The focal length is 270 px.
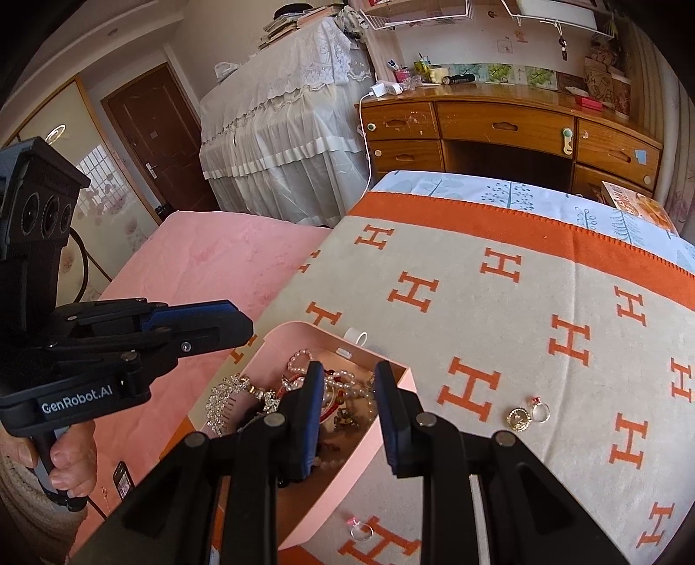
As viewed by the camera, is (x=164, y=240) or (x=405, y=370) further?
(x=164, y=240)

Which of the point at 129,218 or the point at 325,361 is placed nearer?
the point at 325,361

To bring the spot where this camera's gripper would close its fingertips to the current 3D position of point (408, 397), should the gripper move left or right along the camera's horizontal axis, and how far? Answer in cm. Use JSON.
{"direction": "right", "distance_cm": 2.2}

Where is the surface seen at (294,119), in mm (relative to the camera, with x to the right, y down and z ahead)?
(-247, -821, 990)

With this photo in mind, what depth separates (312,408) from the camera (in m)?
0.088

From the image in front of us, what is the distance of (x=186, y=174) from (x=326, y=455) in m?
3.290

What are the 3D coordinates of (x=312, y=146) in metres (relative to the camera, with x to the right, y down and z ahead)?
(-0.161, -0.691, 1.049)

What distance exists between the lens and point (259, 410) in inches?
8.79

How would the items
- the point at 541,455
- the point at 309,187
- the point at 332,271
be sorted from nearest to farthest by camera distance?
1. the point at 541,455
2. the point at 332,271
3. the point at 309,187

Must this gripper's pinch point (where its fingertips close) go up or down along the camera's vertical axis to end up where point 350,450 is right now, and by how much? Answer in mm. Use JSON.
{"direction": "down", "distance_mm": 84}

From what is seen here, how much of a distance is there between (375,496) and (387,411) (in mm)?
134

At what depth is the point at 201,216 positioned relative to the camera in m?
1.113

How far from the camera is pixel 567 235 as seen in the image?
24.8 cm

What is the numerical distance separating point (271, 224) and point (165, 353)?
0.737m

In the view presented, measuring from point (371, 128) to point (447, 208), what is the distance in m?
0.809

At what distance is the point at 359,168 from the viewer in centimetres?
114.9

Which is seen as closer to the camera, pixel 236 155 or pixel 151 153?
pixel 236 155

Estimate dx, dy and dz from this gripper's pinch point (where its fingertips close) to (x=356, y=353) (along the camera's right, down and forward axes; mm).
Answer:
(5, 7, 85)

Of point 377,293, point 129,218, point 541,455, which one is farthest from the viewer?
point 129,218

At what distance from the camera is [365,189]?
1210 millimetres

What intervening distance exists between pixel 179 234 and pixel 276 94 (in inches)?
33.86

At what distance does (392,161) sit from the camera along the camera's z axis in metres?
1.014

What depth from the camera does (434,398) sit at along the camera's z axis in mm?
200

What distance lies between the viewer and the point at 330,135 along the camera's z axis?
3.248ft

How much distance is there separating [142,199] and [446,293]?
262.1cm

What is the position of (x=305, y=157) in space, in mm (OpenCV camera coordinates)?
(-209, -680, 1137)

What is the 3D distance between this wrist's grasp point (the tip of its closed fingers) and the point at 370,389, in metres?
0.098
